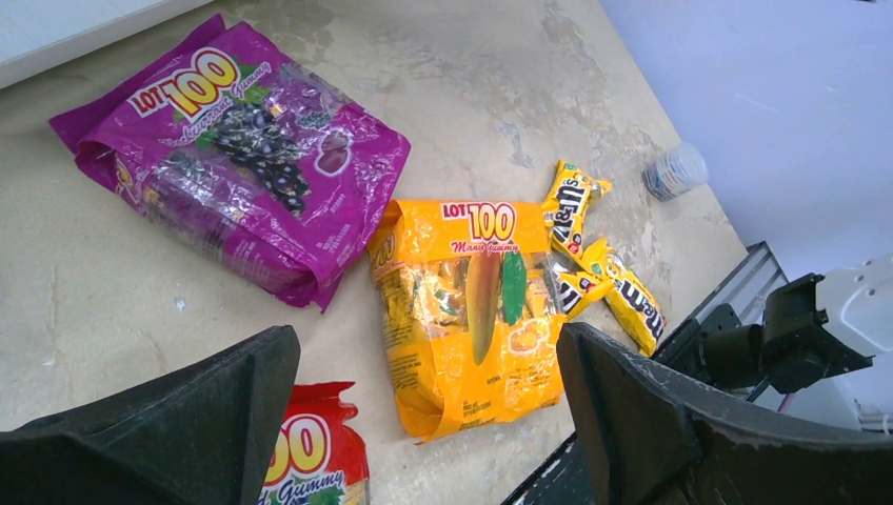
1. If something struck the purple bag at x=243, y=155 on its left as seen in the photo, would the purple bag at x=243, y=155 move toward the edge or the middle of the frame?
The middle
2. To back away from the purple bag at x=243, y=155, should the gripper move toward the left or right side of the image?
Right
